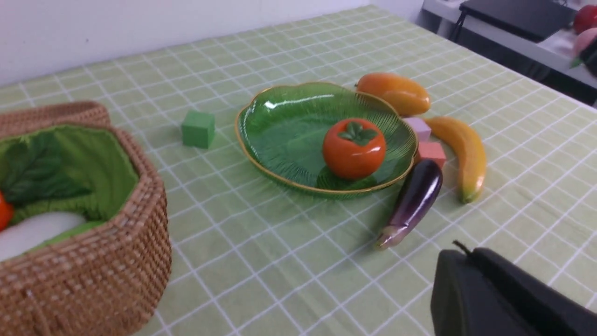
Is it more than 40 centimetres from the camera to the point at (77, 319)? No.
